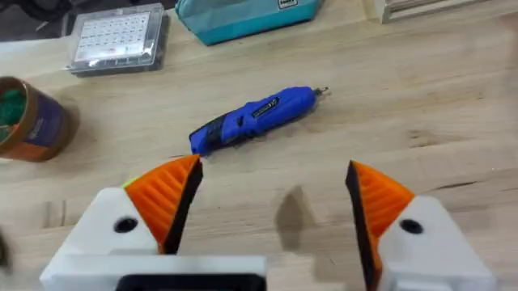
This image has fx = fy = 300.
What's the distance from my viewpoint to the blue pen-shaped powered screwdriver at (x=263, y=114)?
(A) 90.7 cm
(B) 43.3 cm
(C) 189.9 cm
B
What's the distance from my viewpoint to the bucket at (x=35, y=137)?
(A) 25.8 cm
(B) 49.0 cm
B
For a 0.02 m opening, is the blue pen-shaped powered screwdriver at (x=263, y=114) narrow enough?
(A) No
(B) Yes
A
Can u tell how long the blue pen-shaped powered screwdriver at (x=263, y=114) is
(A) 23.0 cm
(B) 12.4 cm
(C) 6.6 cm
A
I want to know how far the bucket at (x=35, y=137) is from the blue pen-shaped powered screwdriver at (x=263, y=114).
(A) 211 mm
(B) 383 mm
B
